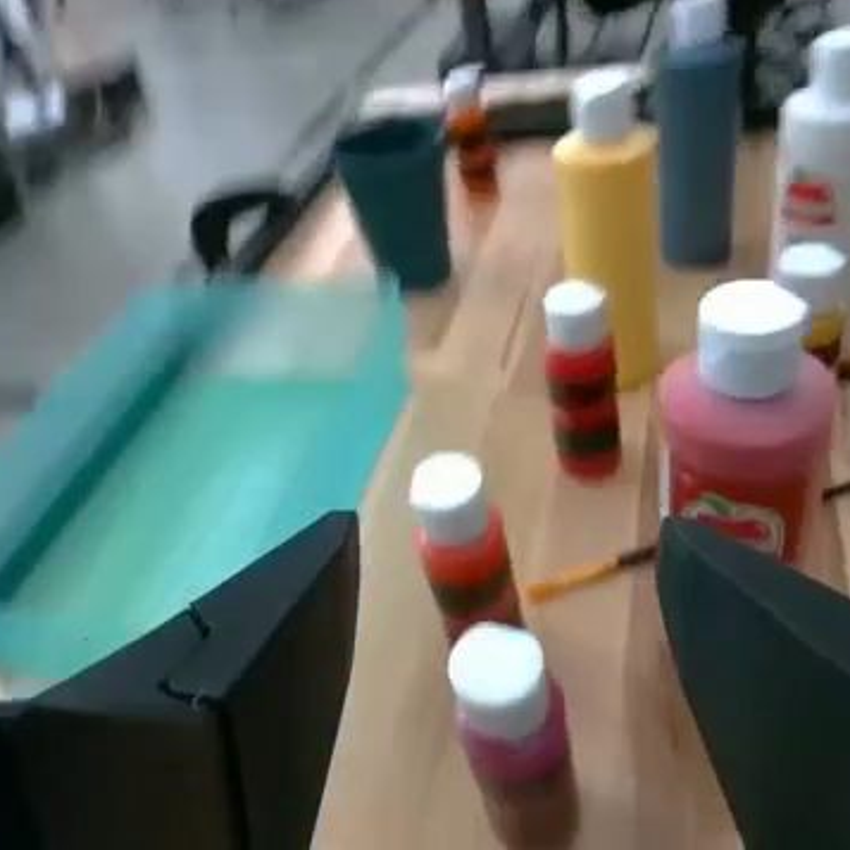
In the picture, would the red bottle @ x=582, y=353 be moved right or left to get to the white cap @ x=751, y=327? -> right
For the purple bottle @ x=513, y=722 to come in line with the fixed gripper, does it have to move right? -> no
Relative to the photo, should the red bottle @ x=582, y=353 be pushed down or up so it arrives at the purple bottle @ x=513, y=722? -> down
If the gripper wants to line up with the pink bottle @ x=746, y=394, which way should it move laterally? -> right
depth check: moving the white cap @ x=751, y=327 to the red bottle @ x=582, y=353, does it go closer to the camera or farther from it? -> farther
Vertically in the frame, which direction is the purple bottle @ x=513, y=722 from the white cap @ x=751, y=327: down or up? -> down
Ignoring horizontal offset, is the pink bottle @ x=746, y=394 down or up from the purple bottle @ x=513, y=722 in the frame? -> up
